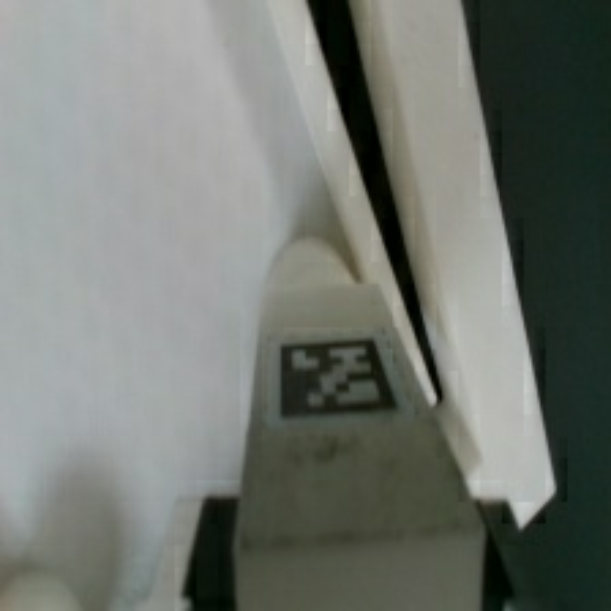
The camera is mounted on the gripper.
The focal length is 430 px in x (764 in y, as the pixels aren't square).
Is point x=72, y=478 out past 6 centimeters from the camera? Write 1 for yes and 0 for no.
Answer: 1
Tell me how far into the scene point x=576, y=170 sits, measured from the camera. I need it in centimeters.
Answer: Around 15.4 centimeters
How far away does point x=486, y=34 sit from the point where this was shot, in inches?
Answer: Around 5.6 inches
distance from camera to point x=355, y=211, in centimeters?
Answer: Around 13.5 centimeters
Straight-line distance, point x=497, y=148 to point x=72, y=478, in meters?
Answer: Around 0.157 meters
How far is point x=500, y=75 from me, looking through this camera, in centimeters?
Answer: Around 14.5 centimeters
